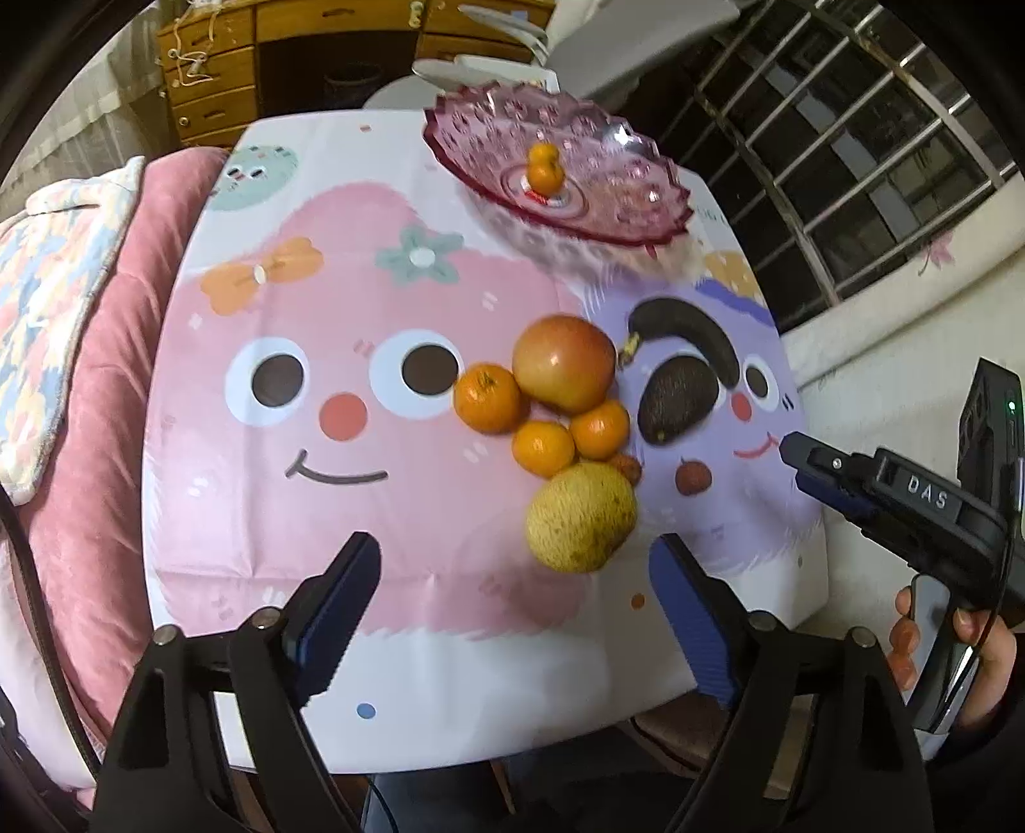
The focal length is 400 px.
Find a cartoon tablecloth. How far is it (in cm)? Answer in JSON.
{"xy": [334, 486], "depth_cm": 23.3}
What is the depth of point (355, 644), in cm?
21.0
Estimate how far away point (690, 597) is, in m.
0.086
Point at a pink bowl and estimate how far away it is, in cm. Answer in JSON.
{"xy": [631, 212], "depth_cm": 34.8}
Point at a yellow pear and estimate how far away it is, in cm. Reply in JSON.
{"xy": [582, 518], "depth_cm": 21.0}
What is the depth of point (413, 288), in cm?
28.4
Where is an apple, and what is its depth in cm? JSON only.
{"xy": [564, 361], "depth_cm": 22.8}
